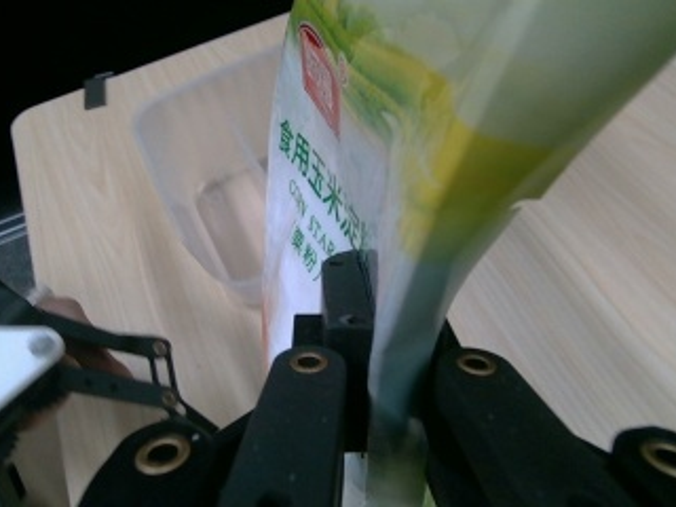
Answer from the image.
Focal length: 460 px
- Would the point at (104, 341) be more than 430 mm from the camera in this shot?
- no
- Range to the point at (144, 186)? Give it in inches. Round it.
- I'd estimate 15 in.
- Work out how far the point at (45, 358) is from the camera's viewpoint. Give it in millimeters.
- Close to 150 mm.
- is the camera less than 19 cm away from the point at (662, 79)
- no
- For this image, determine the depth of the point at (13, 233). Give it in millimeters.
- Approximately 1150 mm.
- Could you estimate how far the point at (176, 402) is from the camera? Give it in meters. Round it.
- Approximately 0.21 m.
